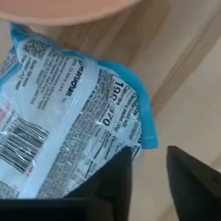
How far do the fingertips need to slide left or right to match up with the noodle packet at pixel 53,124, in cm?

Left 5.7 cm.

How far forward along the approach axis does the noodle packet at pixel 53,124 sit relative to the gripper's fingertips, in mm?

Roughly 20 mm.

